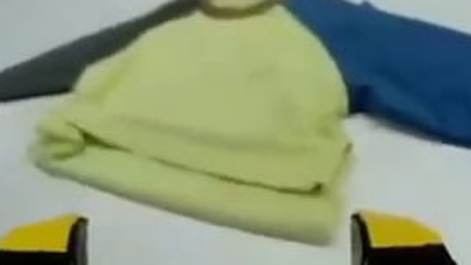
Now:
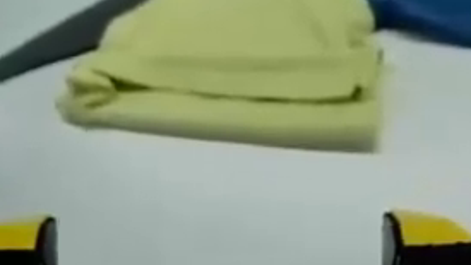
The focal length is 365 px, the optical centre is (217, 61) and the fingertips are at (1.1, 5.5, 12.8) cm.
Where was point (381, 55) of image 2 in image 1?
[349, 148]
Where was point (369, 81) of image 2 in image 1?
[332, 179]
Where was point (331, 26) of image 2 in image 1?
[303, 107]
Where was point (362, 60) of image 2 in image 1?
[327, 154]
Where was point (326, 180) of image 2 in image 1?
out of view
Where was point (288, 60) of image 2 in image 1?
[254, 141]
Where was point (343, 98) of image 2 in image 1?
[305, 191]
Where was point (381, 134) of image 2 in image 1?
[339, 231]
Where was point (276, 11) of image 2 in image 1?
[250, 81]
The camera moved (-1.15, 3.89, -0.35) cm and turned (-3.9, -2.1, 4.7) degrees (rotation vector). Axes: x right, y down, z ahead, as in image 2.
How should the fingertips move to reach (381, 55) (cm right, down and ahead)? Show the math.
In image 1: (349, 148)
Lens distortion: too large to triangulate
Depth by eye: about 24.0 cm
Right of the camera: about 11.6 cm
Down from the camera: about -0.4 cm
Offset = (right, down, depth) - fingertips = (11.6, -0.4, 24.0) - (1.1, 5.5, 12.8) = (10.5, -5.9, 11.2) cm
Between the fingers? no
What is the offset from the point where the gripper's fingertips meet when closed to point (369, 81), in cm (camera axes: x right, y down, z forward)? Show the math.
In image 1: (332, 179)
Lens distortion: too large to triangulate
Depth by eye: about 22.9 cm
Right of the camera: about 10.2 cm
Down from the camera: about 1.4 cm
Offset = (right, down, depth) - fingertips = (10.2, 1.4, 22.9) - (1.1, 5.5, 12.8) = (9.1, -4.1, 10.1) cm
Between the fingers? no
